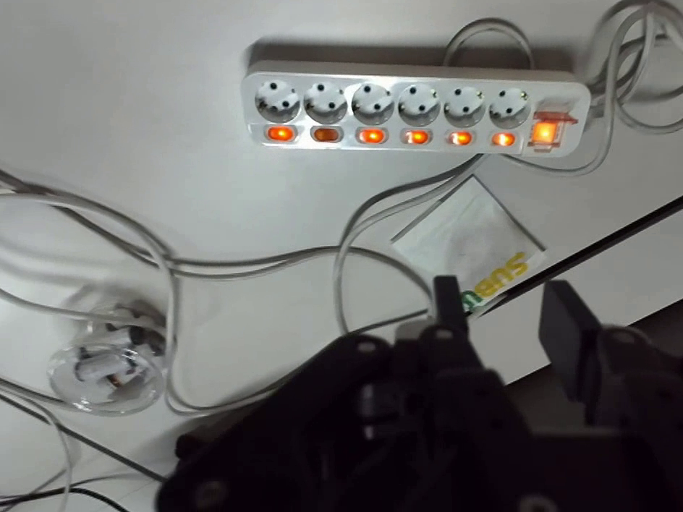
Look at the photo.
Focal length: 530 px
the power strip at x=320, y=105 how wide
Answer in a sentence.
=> From the image, the width of the power strip at x=320, y=105 is estimated at 7.6 centimeters.
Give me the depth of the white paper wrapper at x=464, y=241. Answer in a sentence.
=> The camera is separated from the white paper wrapper at x=464, y=241 by 62.7 centimeters.
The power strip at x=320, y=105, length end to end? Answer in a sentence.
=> The overall length of the power strip at x=320, y=105 works out to 31.5 centimeters.
